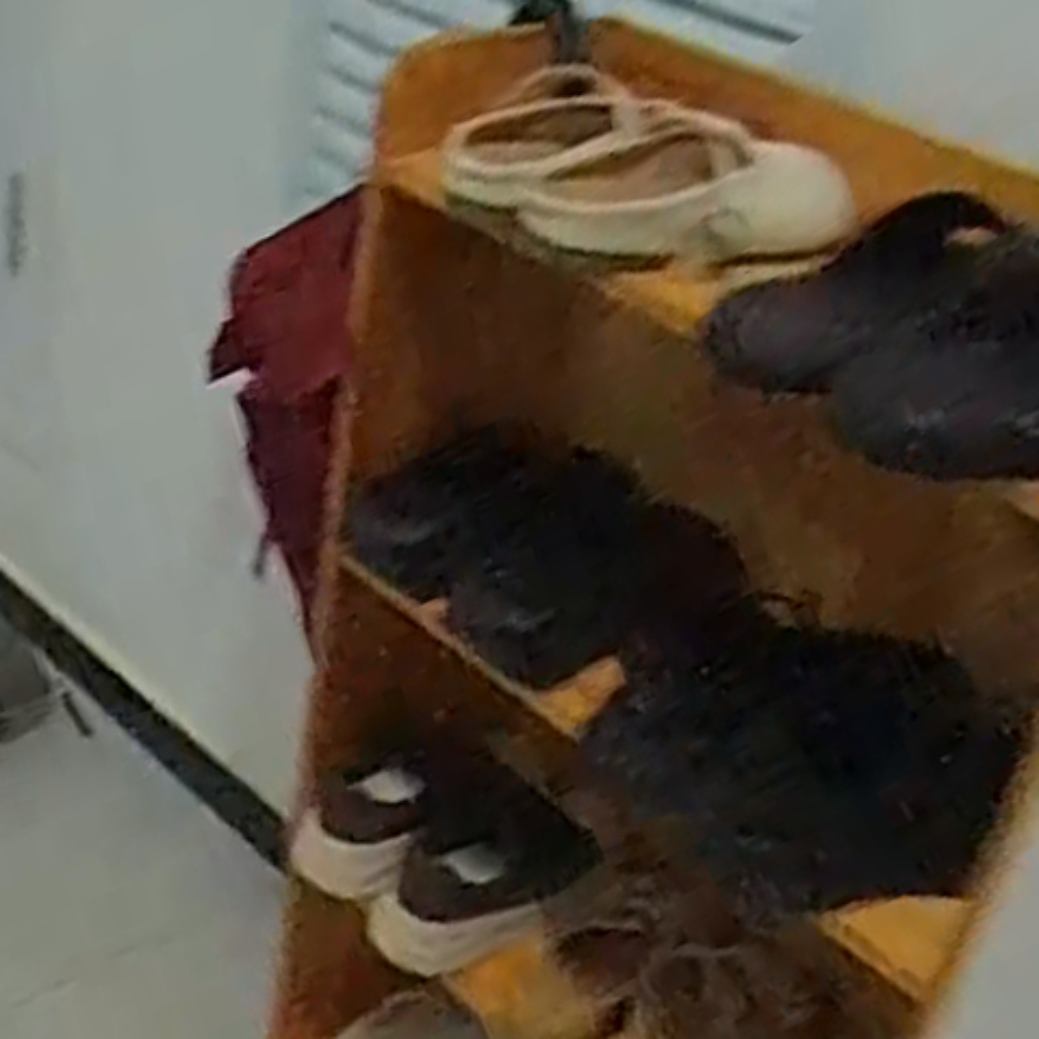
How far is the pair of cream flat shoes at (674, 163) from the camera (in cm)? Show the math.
Edge pixels: (468, 118), (825, 250)
True size ≈ 25.2 cm
Apparent size = √((825 − 468)² + (250 − 118)²) = 381 px
Focal length ≈ 1600 px
Depth = focal length × true size ÷ apparent size = 1600 × 25.2 ÷ 381 = 105.8 cm
